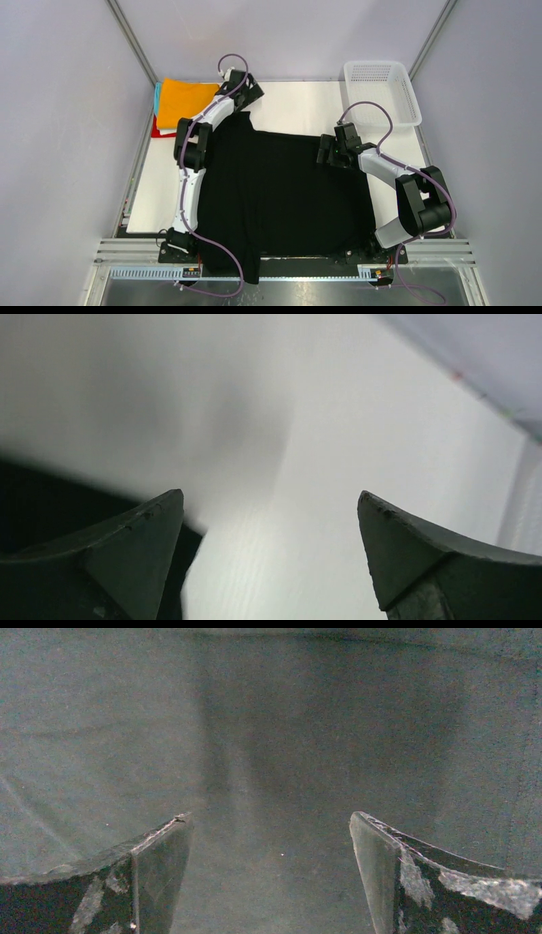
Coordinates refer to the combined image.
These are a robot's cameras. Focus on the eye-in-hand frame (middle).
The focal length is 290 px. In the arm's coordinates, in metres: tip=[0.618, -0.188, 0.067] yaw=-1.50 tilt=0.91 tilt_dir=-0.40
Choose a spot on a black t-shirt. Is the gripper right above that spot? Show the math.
Black t-shirt: pixel (23, 498)
Spot straight below the gripper: (229, 481)
Gap right in the picture ≈ -0.106 m
Gap up in the picture ≈ 0.001 m
Picture right, in the arm's axes = (cos(yaw), sin(yaw)) = (cos(-1.50), sin(-1.50)) = (0.071, -0.997)
Picture up, in the arm's axes = (-sin(yaw), cos(yaw)) = (0.997, 0.071)
Move = gap right × picture right + gap up × picture up = -0.106 × (0.071, -0.997) + 0.001 × (0.997, 0.071) = (-0.007, 0.106) m
New position = tip + move = (0.618, -0.188) + (-0.007, 0.106) = (0.611, -0.082) m
Length of the move = √((-0.007)² + 0.106²) = 0.106 m
Lined up (within 0.02 m)? 0.106 ≥ 0.02, so no
